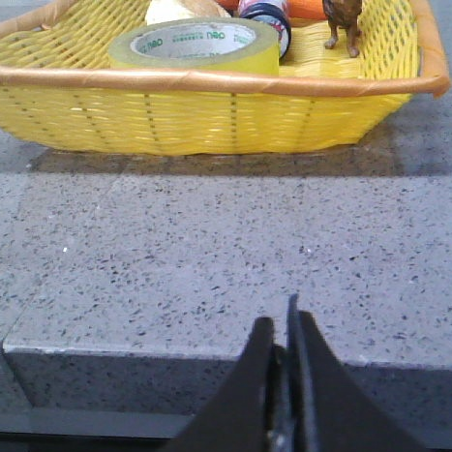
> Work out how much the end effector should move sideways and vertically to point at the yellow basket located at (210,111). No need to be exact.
4cm to the left, 3cm up
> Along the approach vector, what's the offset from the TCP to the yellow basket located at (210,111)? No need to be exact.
17cm
